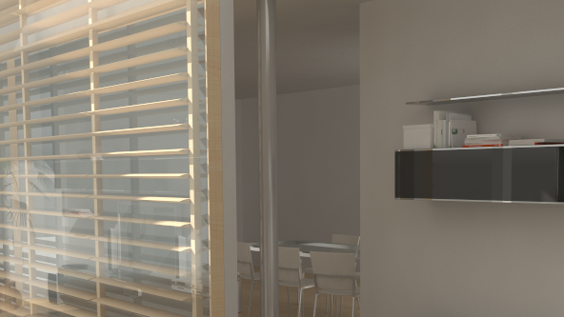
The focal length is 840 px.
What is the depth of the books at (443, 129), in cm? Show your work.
Edge pixels: (442, 110), (442, 147)
Actual size ≈ 22.8 cm
Size in pixels = 147 - 110 = 37 px
Distance from the camera = focal length · actual size / size in pixels = 840 · 22.8 / 37 = 517.6 cm
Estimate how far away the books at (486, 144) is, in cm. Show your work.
Edge pixels: (463, 144), (506, 143)
Actual size ≈ 24.6 cm
Size in pixels = √((506 - 463)² + (144 - 143)²) = 43 px
Distance from the camera = focal length · actual size / size in pixels = 840 · 24.6 / 43 = 480.6 cm
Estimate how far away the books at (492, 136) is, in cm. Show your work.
Edge pixels: (466, 136), (513, 135)
Actual size ≈ 27.0 cm
Size in pixels = √((513 - 466)² + (136 - 135)²) = 47 px
Distance from the camera = focal length · actual size / size in pixels = 840 · 27.0 / 47 = 482.6 cm
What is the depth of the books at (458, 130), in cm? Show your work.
Edge pixels: (460, 113), (460, 147)
Actual size ≈ 20.5 cm
Size in pixels = 147 - 113 = 34 px
Distance from the camera = focal length · actual size / size in pixels = 840 · 20.5 / 34 = 506.5 cm
